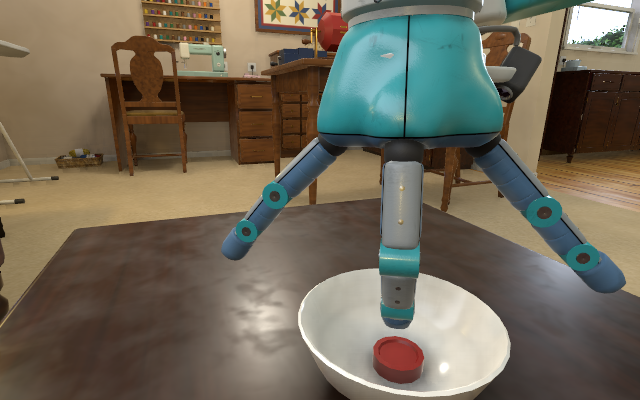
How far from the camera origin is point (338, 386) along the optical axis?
6.83 inches

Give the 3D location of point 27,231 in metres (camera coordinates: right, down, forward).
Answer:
(-1.319, 0.142, 1.589)

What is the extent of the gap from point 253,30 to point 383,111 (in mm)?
3774

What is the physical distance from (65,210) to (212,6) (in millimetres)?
2319

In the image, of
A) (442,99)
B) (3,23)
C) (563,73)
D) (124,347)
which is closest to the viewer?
(442,99)

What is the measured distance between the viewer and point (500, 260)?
36.6cm

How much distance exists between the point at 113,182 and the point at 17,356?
2619 millimetres

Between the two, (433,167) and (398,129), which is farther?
(433,167)

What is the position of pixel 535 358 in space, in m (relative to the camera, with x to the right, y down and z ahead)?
(0.139, 0.103, 0.228)

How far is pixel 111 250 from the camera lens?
0.381 m

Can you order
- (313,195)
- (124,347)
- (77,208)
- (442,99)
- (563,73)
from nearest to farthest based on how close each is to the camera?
(442,99) < (124,347) < (313,195) < (77,208) < (563,73)

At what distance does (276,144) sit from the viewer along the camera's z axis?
7.043ft

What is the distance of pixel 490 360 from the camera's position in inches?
7.30

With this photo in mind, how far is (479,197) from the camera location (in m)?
2.208

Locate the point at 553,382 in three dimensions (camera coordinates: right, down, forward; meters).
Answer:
(0.138, 0.108, 0.209)

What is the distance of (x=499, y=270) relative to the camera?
345mm

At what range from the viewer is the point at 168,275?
12.96 inches

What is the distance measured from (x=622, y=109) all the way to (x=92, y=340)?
4560 mm

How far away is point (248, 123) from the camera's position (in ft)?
10.181

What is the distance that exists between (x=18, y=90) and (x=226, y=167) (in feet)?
5.983

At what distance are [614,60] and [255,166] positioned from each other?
414.8cm

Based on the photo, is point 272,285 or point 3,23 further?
point 3,23

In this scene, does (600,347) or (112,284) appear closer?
(600,347)
